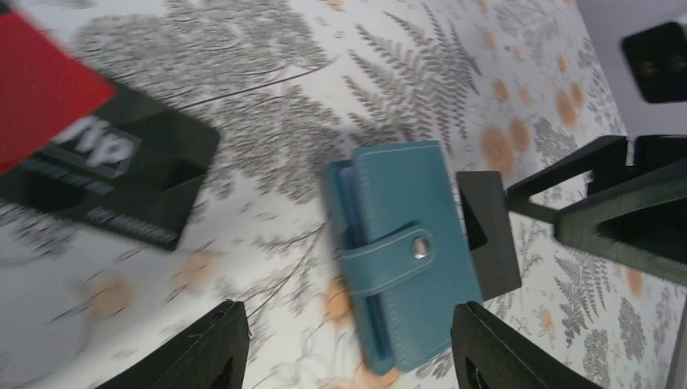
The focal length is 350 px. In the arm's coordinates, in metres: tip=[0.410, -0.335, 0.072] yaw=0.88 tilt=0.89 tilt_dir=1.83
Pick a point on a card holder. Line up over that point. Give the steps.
Card holder: at (404, 261)
Going straight down, the gripper lands at: (266, 307)
Error right in the picture ≈ 0.058 m
Error up in the picture ≈ 0.019 m
Picture right, in the arm's axes = (cos(yaw), sin(yaw)) = (cos(0.88), sin(0.88)) = (0.637, 0.771)
Picture up, in the arm's axes = (-sin(yaw), cos(yaw)) = (-0.771, 0.637)
Move = error right * picture right + error up * picture up = 0.058 * (0.637, 0.771) + 0.019 * (-0.771, 0.637) = (0.022, 0.057) m
New position = tip + move = (0.410, -0.335) + (0.022, 0.057) = (0.432, -0.278) m
Distance to move = sqrt(0.022^2 + 0.057^2) = 0.061 m
Lined up before the move (within 0.02 m)? 0.061 >= 0.02, so no
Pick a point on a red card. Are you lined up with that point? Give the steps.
Red card: at (53, 91)
Going straight down, the gripper lands at: (266, 307)
Error right in the picture ≈ -0.080 m
Error up in the picture ≈ 0.073 m
Picture right, in the arm's axes = (cos(yaw), sin(yaw)) = (cos(0.88), sin(0.88)) = (0.637, 0.771)
Picture up, in the arm's axes = (-sin(yaw), cos(yaw)) = (-0.771, 0.637)
Move = error right * picture right + error up * picture up = -0.080 * (0.637, 0.771) + 0.073 * (-0.771, 0.637) = (-0.107, -0.015) m
New position = tip + move = (0.410, -0.335) + (-0.107, -0.015) = (0.303, -0.350) m
Distance to move = sqrt((-0.107)^2 + (-0.015)^2) = 0.108 m
Lined up (within 0.02 m)? 0.108 >= 0.02, so no
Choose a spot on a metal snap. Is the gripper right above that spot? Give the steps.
Metal snap: at (420, 245)
Going straight down, the gripper lands at: (266, 307)
Error right in the picture ≈ 0.067 m
Error up in the picture ≈ 0.027 m
Picture right, in the arm's axes = (cos(yaw), sin(yaw)) = (cos(0.88), sin(0.88)) = (0.637, 0.771)
Picture up, in the arm's axes = (-sin(yaw), cos(yaw)) = (-0.771, 0.637)
Move = error right * picture right + error up * picture up = 0.067 * (0.637, 0.771) + 0.027 * (-0.771, 0.637) = (0.022, 0.069) m
New position = tip + move = (0.410, -0.335) + (0.022, 0.069) = (0.432, -0.266) m
Distance to move = sqrt(0.022^2 + 0.069^2) = 0.072 m
Lined up (within 0.02 m)? 0.072 >= 0.02, so no
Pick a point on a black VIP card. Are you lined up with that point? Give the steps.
Black VIP card: at (113, 177)
Going straight down, the gripper lands at: (266, 307)
Error right in the picture ≈ -0.060 m
Error up in the picture ≈ 0.045 m
Picture right, in the arm's axes = (cos(yaw), sin(yaw)) = (cos(0.88), sin(0.88)) = (0.637, 0.771)
Picture up, in the arm's axes = (-sin(yaw), cos(yaw)) = (-0.771, 0.637)
Move = error right * picture right + error up * picture up = -0.060 * (0.637, 0.771) + 0.045 * (-0.771, 0.637) = (-0.073, -0.018) m
New position = tip + move = (0.410, -0.335) + (-0.073, -0.018) = (0.337, -0.353) m
Distance to move = sqrt((-0.073)^2 + (-0.018)^2) = 0.075 m
Lined up (within 0.02 m)? 0.075 >= 0.02, so no
